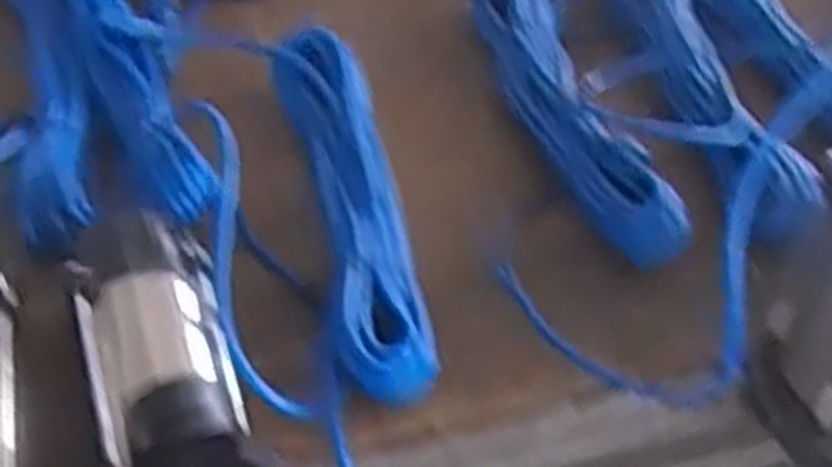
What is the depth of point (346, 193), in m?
0.827
